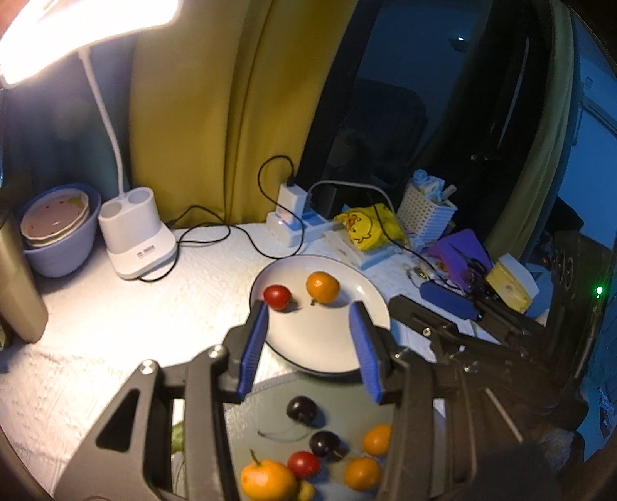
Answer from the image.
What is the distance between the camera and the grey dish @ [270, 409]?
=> Around 19 centimeters.
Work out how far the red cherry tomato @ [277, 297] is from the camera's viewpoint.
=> Around 27 centimeters.
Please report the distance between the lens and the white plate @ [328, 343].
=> About 26 centimeters from the camera.
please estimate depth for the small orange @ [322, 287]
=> Looks like 28 centimeters.
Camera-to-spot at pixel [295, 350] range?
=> 24 centimeters from the camera.
